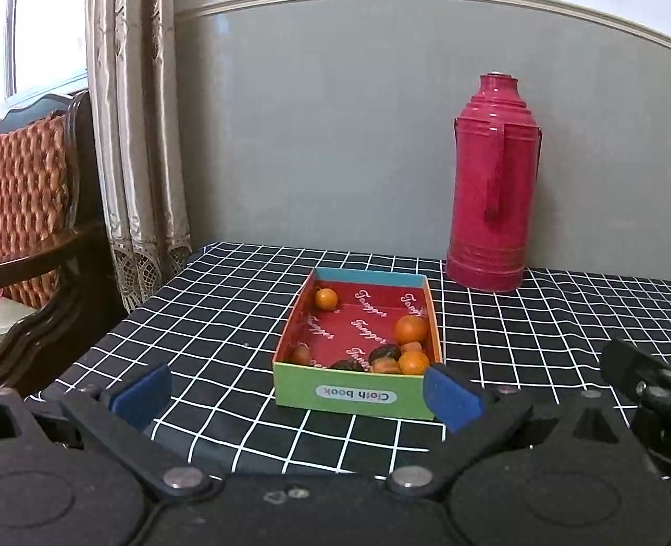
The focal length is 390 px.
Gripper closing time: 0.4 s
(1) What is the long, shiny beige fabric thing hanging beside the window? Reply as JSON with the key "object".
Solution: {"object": "curtain"}
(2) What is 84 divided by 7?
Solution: It is 12
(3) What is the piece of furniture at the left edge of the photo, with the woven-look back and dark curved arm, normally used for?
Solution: Sitting on
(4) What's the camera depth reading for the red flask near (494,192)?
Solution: Close to 53.9 cm.
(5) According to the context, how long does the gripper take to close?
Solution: 0.4 s
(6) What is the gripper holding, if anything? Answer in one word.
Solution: Nothing
